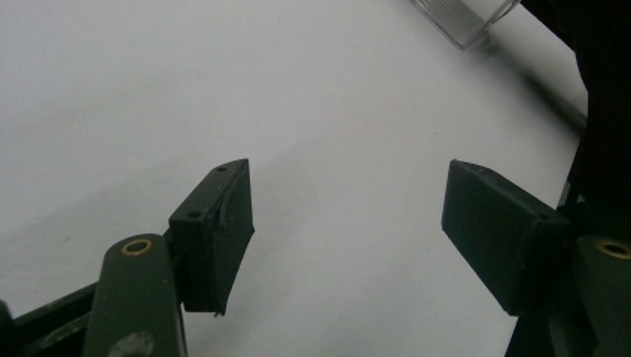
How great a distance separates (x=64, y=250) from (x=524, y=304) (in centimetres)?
15.3

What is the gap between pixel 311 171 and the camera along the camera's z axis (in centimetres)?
18.4

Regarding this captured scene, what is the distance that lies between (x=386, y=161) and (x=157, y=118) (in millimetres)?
137

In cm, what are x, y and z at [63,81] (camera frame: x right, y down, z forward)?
(-12.0, -4.6, 15.2)

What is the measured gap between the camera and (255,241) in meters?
0.153

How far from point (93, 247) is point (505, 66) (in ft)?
1.284

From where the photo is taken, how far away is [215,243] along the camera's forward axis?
73 mm

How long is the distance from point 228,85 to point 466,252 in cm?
15.4

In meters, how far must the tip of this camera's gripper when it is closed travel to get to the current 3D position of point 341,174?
0.080

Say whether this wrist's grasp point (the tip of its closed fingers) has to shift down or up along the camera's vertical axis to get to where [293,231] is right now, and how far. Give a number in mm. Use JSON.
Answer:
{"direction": "down", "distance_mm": 20}

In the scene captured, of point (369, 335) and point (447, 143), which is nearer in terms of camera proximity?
point (369, 335)

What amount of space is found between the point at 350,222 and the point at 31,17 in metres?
0.194

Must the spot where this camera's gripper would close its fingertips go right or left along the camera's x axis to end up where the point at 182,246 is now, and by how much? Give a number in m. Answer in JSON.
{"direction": "left", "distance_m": 0.040}

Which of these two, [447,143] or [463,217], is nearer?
[463,217]

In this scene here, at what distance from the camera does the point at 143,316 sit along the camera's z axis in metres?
0.052

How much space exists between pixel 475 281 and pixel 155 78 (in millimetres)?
218

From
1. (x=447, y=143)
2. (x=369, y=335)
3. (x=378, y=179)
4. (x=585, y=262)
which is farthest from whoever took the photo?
(x=447, y=143)

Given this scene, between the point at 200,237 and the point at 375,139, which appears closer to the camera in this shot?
the point at 200,237

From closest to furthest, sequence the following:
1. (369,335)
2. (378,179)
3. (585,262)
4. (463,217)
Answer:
(585,262)
(463,217)
(369,335)
(378,179)

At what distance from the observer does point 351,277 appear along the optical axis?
164 millimetres

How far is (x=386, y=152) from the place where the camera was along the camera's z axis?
0.704 ft

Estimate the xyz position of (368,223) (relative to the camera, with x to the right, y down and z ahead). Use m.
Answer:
(0.031, 0.026, 0.183)

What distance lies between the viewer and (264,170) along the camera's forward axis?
17.3cm

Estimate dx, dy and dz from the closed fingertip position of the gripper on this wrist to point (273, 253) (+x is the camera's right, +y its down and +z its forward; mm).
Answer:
(-30, 30, 42)

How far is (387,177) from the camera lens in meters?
0.205

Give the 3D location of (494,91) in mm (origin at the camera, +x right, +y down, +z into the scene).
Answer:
(174, -83, 309)

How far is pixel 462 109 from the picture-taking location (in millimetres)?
273
